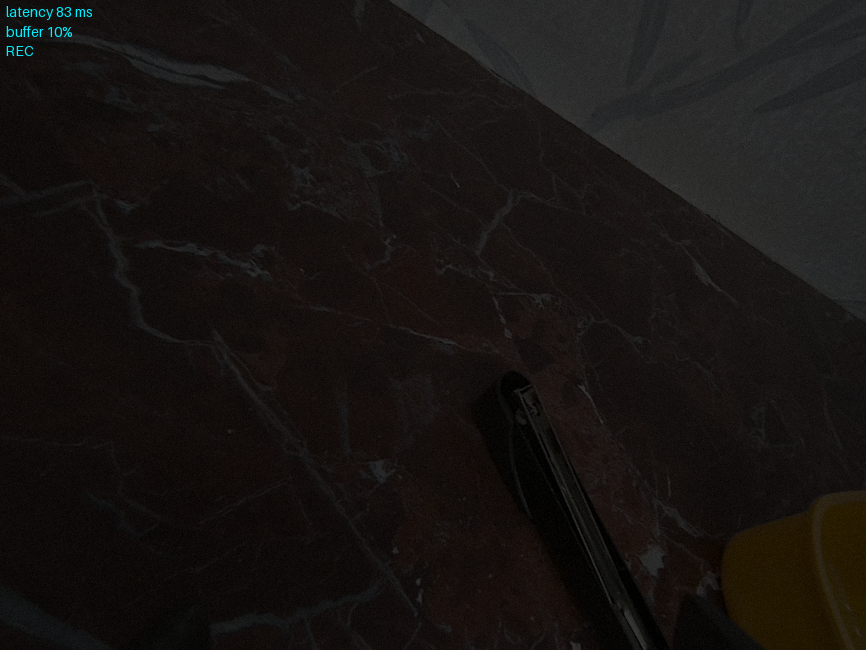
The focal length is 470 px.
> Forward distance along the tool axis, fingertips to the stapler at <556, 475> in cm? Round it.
About 12 centimeters
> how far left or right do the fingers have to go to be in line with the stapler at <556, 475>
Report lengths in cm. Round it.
Right by 6 centimeters
